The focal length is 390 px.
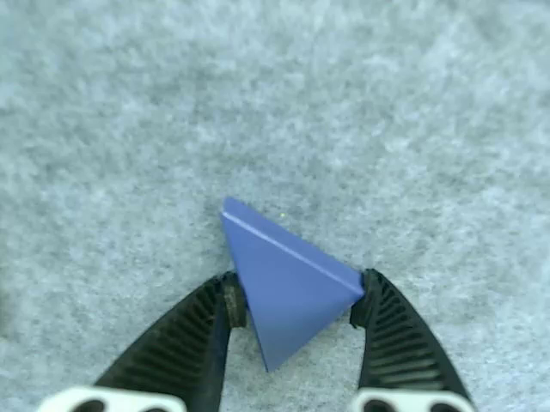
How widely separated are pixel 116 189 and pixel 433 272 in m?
0.092

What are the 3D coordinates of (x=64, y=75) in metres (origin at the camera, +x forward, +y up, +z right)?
(0.086, 0.029, -0.048)

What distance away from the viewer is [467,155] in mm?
94

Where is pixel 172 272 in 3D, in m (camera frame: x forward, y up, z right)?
(0.117, -0.020, -0.034)

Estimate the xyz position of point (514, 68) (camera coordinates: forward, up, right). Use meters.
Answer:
(0.083, 0.029, 0.049)

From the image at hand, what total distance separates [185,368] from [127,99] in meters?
0.061

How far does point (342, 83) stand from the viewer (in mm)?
85

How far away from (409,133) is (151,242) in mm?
75

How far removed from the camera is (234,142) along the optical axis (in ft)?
0.306

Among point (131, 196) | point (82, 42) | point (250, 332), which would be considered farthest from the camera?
point (250, 332)

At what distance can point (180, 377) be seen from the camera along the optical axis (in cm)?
8.1

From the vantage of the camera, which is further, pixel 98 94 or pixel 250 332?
pixel 250 332

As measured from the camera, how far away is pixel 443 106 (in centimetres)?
8.7

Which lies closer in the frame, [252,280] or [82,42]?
[82,42]

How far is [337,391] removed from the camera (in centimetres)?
14.9

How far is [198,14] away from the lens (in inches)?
3.08

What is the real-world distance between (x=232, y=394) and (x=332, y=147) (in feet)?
0.360

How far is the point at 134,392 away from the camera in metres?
0.073

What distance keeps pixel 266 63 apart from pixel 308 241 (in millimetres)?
49

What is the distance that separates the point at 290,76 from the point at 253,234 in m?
0.039

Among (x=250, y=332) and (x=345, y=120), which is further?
(x=250, y=332)

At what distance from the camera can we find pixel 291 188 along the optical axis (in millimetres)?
100

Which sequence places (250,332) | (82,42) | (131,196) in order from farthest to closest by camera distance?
(250,332) > (131,196) > (82,42)
